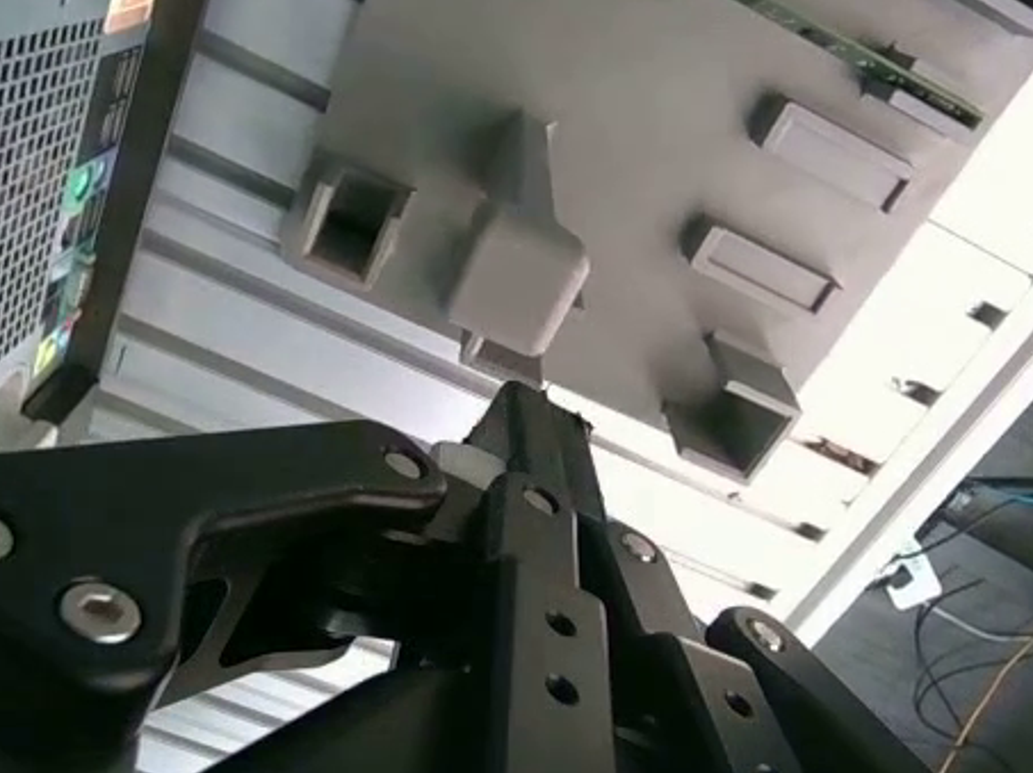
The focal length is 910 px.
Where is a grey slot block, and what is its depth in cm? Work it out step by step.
Position in the image: (844, 160)
Edges: (759, 116), (901, 190)
Apparent size = √((901 - 759)² + (190 - 116)²) = 160 px
Real size ≈ 5.7 cm
Depth = focal length × real size / apparent size = 910 × 5.7 / 160 = 32.4 cm
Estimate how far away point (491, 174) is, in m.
0.320
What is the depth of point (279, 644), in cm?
11.4
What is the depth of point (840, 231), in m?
0.338
